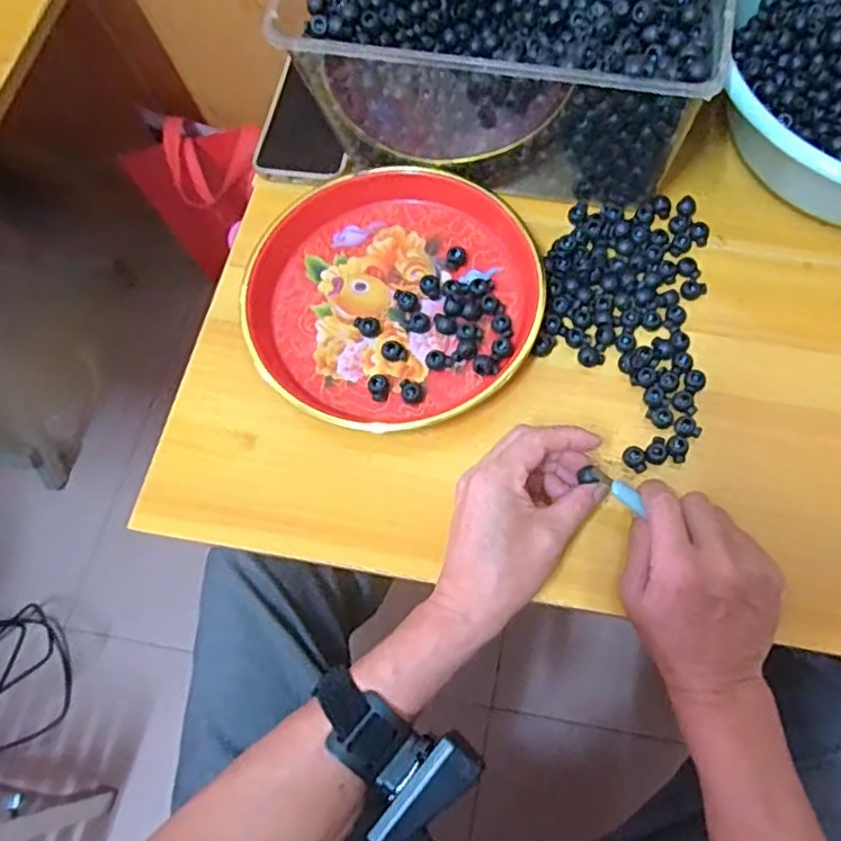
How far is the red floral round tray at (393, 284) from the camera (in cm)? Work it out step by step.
Endpoints: (242, 300), (546, 300)
True size ≈ 22.9 cm
Size in pixels = 546 - 242 = 304 px
Focal length ≈ 670 px
Distance = focal length × true size / size in pixels = 670 × 22.9 / 304 = 50.5 cm
